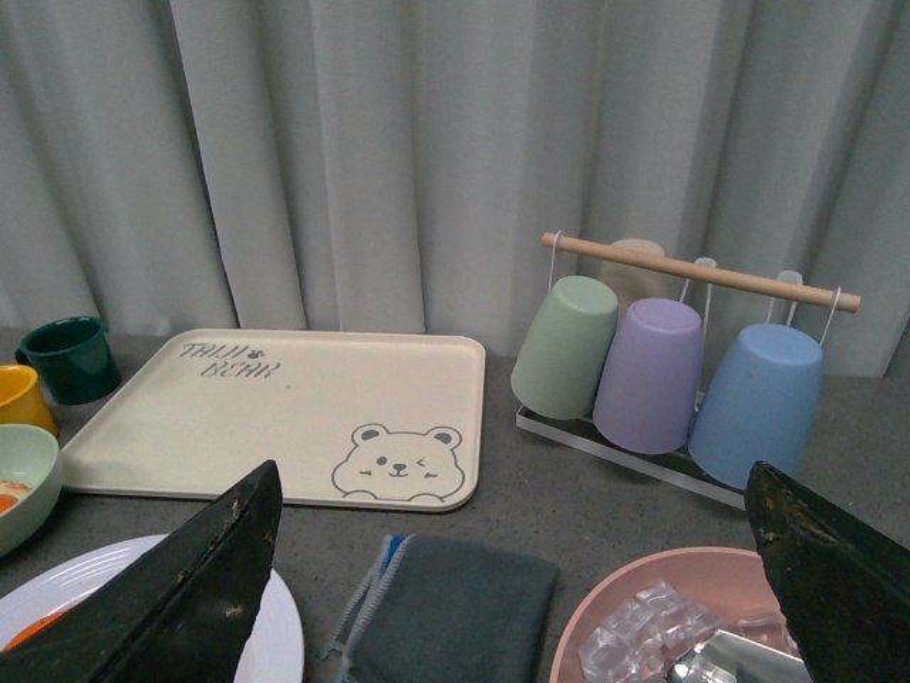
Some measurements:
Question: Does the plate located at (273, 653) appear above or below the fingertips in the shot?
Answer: In the shot, the plate located at (273, 653) is below the fingertips.

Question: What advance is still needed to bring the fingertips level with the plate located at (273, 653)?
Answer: Approximately 13.0 centimetres.

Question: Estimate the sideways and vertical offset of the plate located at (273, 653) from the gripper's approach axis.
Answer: It's 12.1 centimetres to the left and 26.8 centimetres down.

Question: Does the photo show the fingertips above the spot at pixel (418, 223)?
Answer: No.

